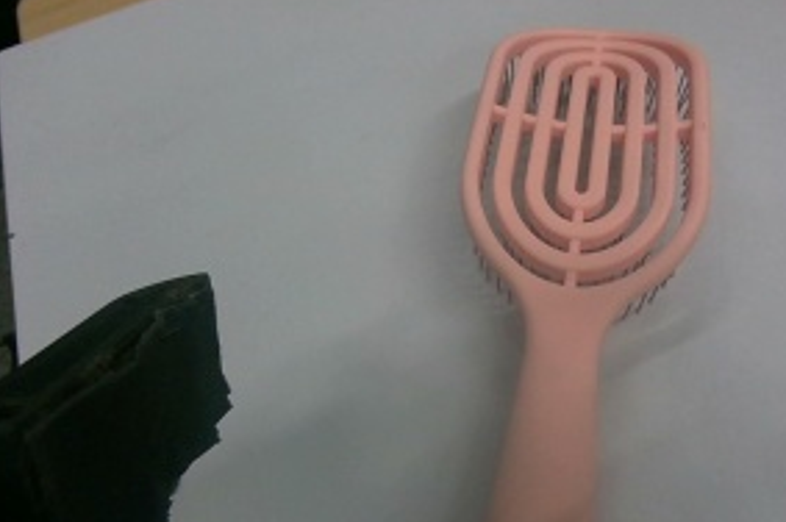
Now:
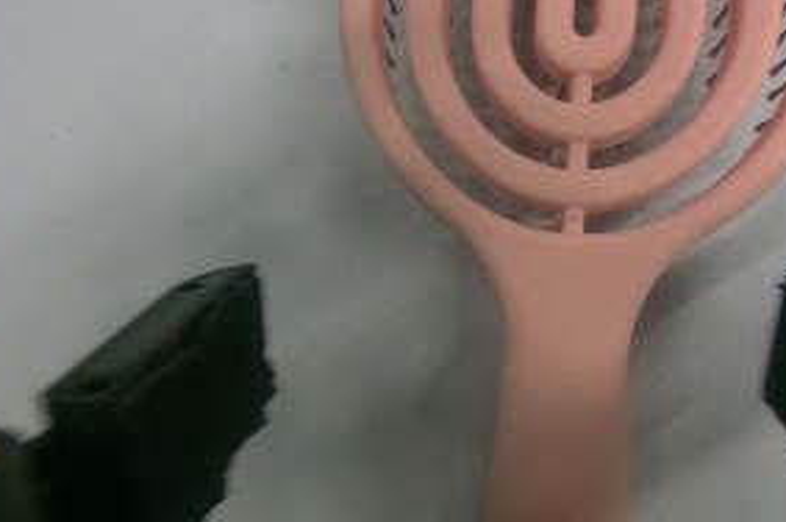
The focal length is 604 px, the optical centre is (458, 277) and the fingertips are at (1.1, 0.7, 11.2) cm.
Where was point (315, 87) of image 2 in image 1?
[424, 230]
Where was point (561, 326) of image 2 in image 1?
[560, 335]
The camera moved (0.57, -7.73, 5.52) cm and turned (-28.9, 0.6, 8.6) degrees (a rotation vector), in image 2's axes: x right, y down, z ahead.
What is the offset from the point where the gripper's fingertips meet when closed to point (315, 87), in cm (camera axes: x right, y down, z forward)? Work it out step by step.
In image 1: (424, 230)
Lens distortion: small
With the camera's turn undone = (424, 230) rotated by (28.9, -0.6, -8.6) degrees = (376, -111)
Shift in y = -111 − 87 = -198 px
Pixels from centre = -111 − 277 = -388 px
Depth = (focal length × move down − pixels from centre × move ahead) ÷ shift = (604 × (-7.73) − (-388) × 5.52) ÷ (-198) = (-4668.92 − (-2141.76)) ÷ (-198) = -2527.16 ÷ (-198) = 12.8 cm
Right of the camera = (x − centre x) × depth ÷ focal length = (315 − 458) × 12.8 ÷ 604 = -3.0 cm
Down from the camera = (y − centre y) × depth ÷ focal length = (87 − 277) × 12.8 ÷ 604 = -4.0 cm
Offset = (right, down, depth) − fingertips = (-3.0, -4.0, 12.8) − (1.1, 0.7, 11.2) = (-4.1, -4.7, 1.6) cm
If I closed now, would that point be between the fingertips? no
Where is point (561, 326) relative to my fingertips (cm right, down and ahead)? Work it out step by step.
In image 1: (560, 335)
Lens distortion: small
With the camera's turn undone = (560, 335) rotated by (28.9, -0.6, -8.6) degrees = (546, -1)
Shift in y = -1 − 326 = -327 px
Pixels from centre = -1 − 277 = -278 px
Depth = (focal length × move down − pixels from centre × move ahead) ÷ shift = (604 × (-7.73) − (-278) × 5.52) ÷ (-327) = (-4668.92 − (-1534.56)) ÷ (-327) = -3134.36 ÷ (-327) = 9.6 cm
Right of the camera = (x − centre x) × depth ÷ focal length = (561 − 458) × 9.6 ÷ 604 = 1.6 cm
Down from the camera = (y − centre y) × depth ÷ focal length = (326 − 277) × 9.6 ÷ 604 = 0.8 cm
Offset = (right, down, depth) − fingertips = (1.6, 0.8, 9.6) − (1.1, 0.7, 11.2) = (0.5, 0.1, -1.6) cm
If I closed now, would that point be between the fingertips? yes
